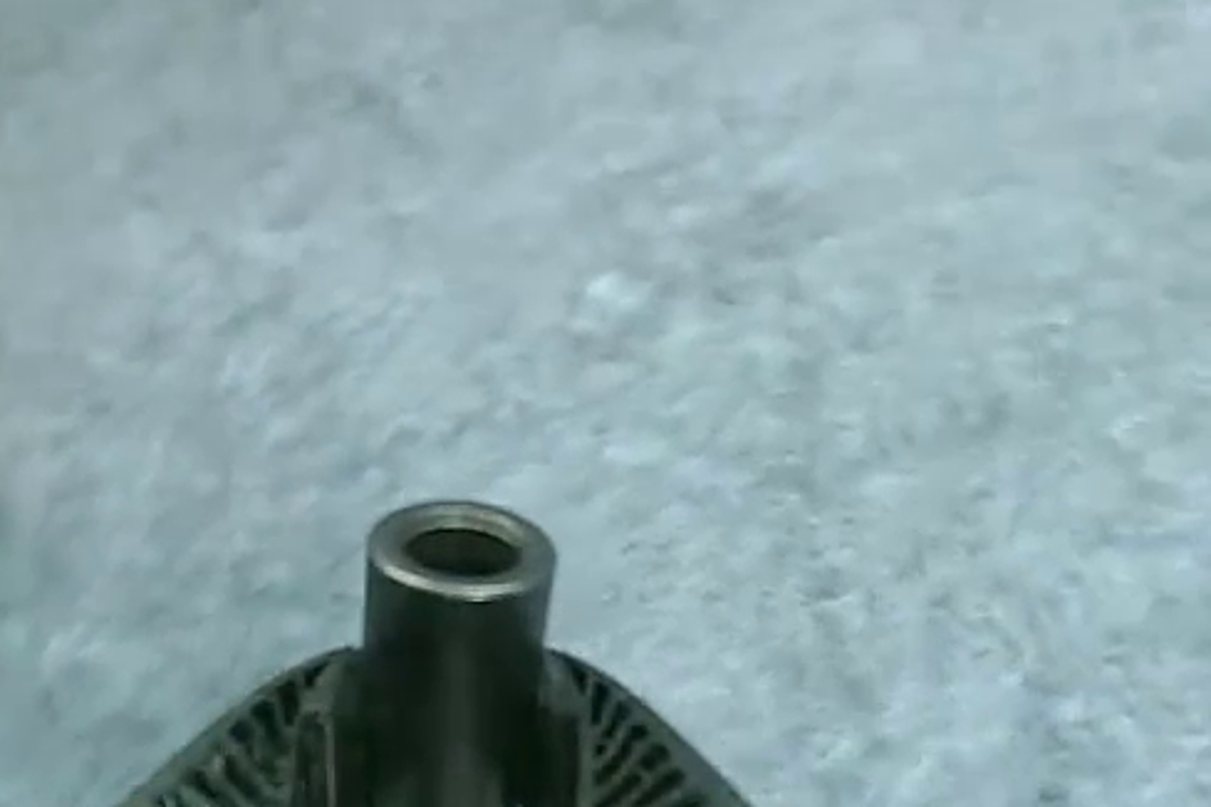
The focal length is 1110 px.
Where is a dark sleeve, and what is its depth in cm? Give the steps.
Location: (454, 677)
Edges: (343, 682), (544, 691)
Size in the image = sqrt((544 - 343)^2 + (691 - 682)^2) = 201 px
Physical size: about 2.1 cm
Distance = focal length * physical size / size in the image = 1110 * 2.1 / 201 = 11.6 cm
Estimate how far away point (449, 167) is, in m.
0.206
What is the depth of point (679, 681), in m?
0.165
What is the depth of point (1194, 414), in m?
0.167
